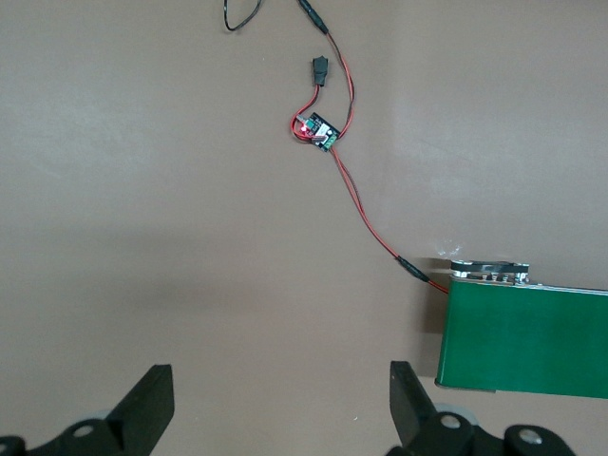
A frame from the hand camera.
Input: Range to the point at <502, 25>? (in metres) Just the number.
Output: 0.521
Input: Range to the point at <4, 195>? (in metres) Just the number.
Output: 0.535
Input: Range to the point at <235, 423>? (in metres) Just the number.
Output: 0.583
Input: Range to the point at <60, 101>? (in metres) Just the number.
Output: 0.522
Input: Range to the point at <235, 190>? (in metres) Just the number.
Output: 0.541
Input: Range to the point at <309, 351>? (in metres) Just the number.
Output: 0.571
